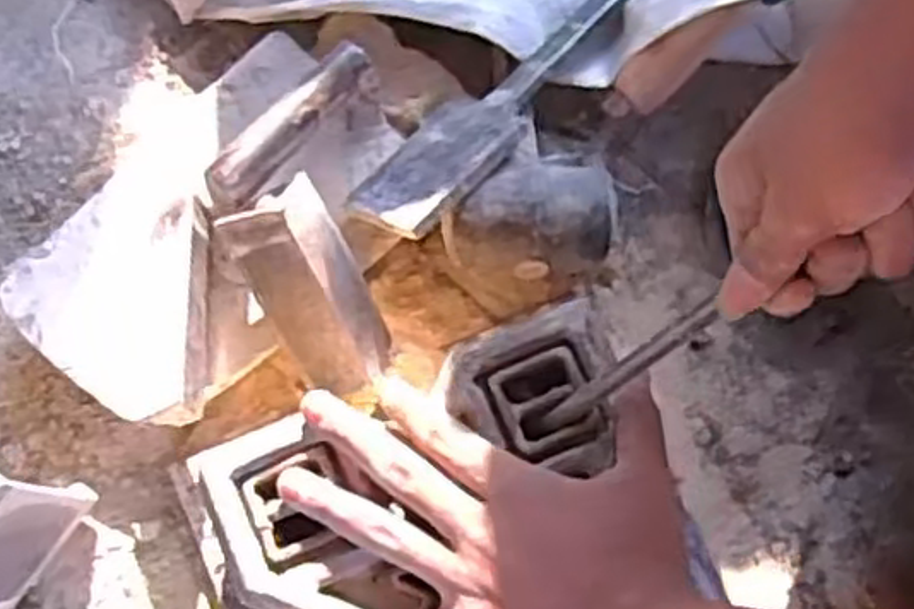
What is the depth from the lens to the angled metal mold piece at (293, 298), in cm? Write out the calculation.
Edge pixels: (257, 201), (367, 388)
Real size across the view ≈ 11.5 cm
Size in pixels = √((367 − 257)² + (388 − 201)²) = 217 px
Focal length ≈ 1110 px
Depth = focal length × real size / size in pixels = 1110 × 11.5 / 217 = 58.8 cm
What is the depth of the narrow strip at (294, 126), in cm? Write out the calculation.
Edge pixels: (206, 205), (368, 57)
Real size across the view ≈ 11.4 cm
Size in pixels = √((368 − 206)² + (205 − 57)²) = 219 px
Depth = focal length × real size / size in pixels = 1110 × 11.4 / 219 = 57.8 cm
